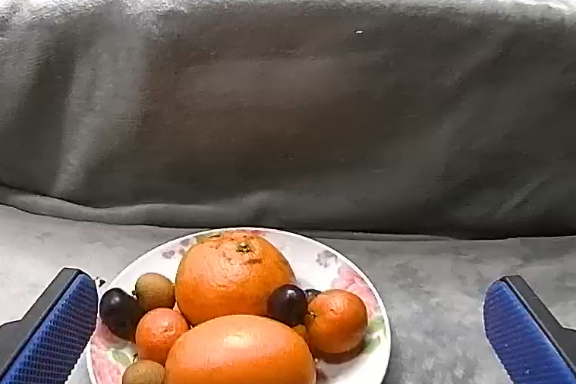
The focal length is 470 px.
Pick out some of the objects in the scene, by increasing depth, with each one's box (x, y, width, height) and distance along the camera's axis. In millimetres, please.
- dark purple grape: [267, 285, 40, 41]; 244 mm
- dark purple grape: [99, 288, 44, 52]; 253 mm
- large orange fruit: [175, 231, 119, 95]; 258 mm

